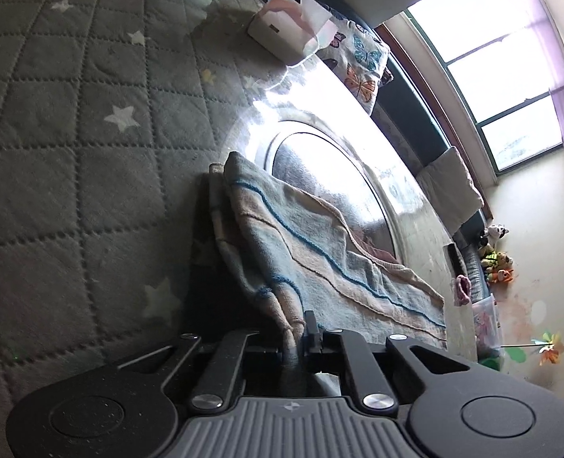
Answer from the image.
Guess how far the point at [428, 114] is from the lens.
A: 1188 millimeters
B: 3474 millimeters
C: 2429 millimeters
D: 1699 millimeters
D

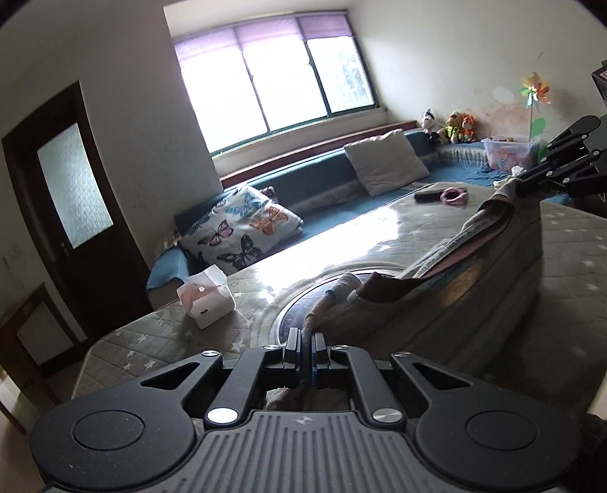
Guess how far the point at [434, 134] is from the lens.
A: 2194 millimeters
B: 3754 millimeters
A

